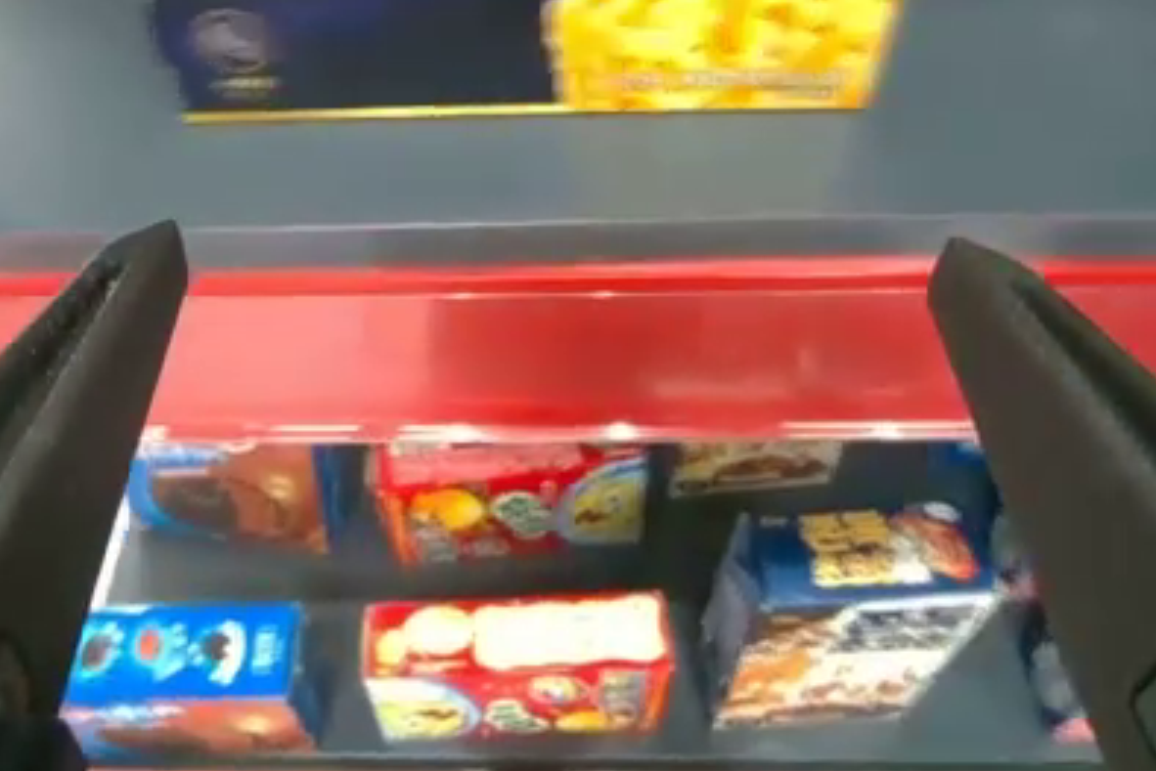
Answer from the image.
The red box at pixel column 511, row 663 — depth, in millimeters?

455 mm

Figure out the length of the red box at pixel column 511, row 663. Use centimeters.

14.9 cm

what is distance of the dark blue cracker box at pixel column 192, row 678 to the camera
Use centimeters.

45.7 cm

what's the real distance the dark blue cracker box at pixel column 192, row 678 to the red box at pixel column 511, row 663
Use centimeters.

15.3 cm

